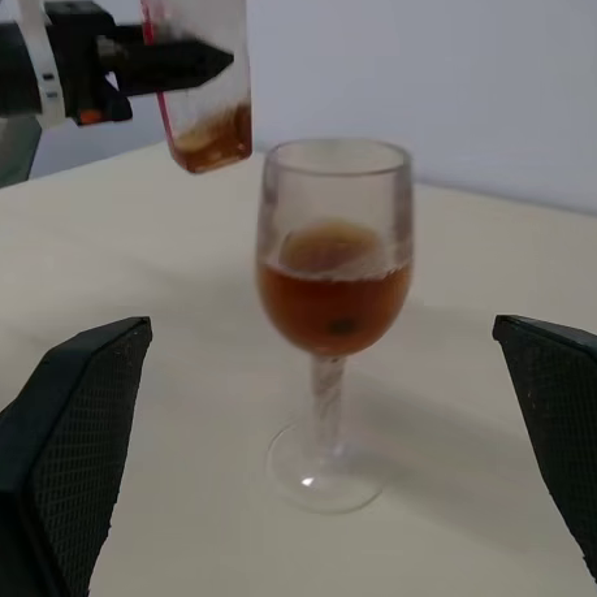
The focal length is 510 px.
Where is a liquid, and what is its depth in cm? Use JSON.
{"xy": [332, 297], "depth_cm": 19.4}
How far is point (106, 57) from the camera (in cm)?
26.2
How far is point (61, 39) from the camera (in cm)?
25.1
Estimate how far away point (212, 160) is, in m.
0.336
